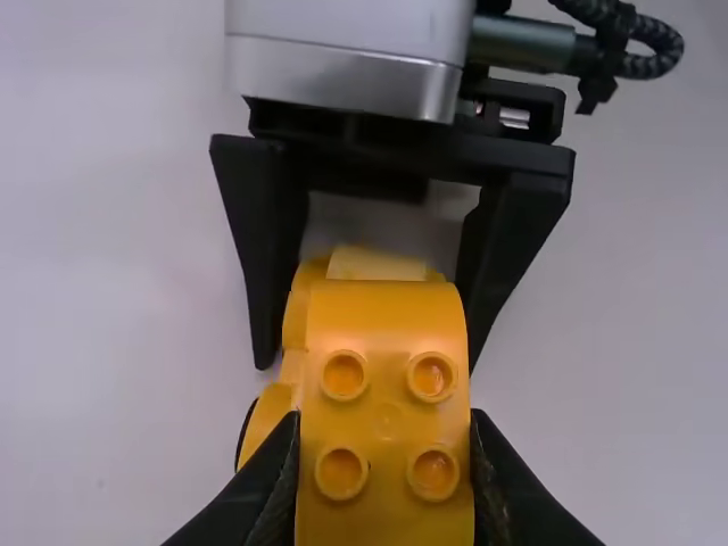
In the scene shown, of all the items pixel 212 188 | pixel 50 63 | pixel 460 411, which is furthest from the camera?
pixel 50 63

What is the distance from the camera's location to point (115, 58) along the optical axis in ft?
0.77

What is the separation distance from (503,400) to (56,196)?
21.0 centimetres

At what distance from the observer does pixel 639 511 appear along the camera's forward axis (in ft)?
0.50

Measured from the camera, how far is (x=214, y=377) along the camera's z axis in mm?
165

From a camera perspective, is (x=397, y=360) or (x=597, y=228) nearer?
(x=397, y=360)

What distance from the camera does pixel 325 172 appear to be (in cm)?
18.3

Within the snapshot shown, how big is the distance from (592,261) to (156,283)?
0.19 metres

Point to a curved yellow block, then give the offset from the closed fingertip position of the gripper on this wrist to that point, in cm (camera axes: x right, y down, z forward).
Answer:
(387,394), offset (0.2, -1.3, -1.2)

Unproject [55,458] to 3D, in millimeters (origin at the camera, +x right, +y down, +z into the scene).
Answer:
(-109, 62, 150)

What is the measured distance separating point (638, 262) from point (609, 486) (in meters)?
0.10

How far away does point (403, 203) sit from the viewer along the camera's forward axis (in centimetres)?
20.4

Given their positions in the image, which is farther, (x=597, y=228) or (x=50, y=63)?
(x=50, y=63)

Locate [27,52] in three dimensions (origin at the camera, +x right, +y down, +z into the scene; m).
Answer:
(-0.183, -0.119, 0.234)

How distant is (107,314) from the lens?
17.4cm

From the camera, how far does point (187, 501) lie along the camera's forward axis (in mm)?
147

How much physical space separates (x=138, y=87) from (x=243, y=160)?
0.468ft

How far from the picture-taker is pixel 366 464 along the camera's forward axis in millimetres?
78
